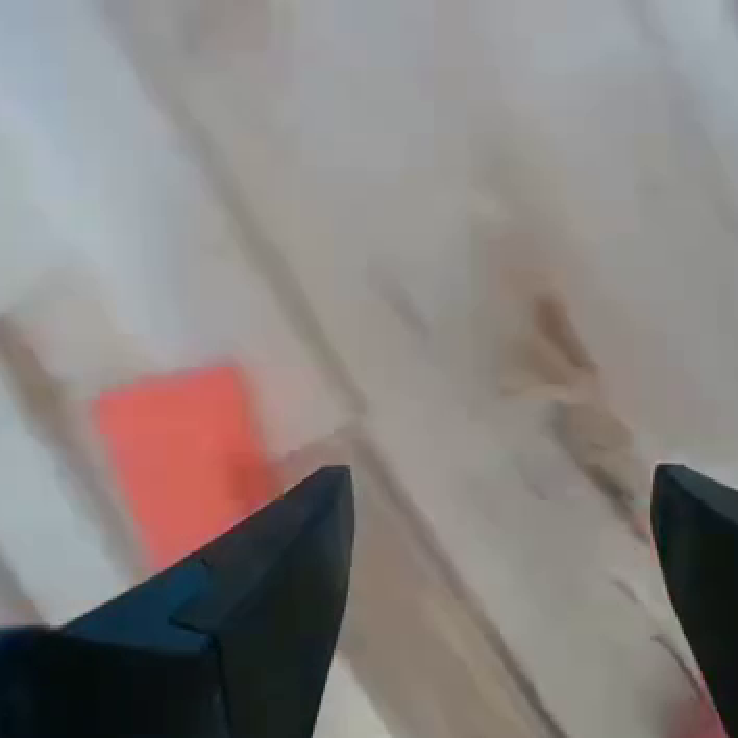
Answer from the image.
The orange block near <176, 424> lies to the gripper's left.
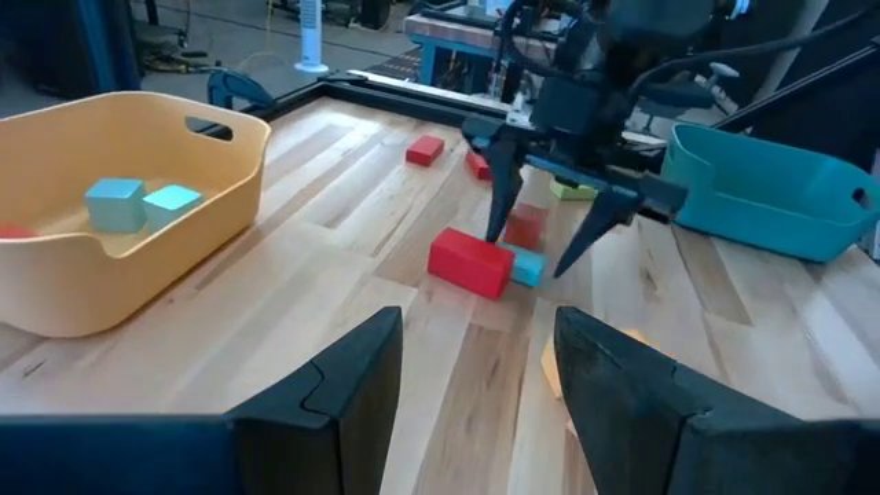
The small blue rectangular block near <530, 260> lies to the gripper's right.
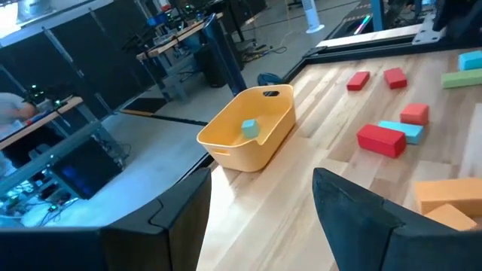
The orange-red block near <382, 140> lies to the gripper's right.
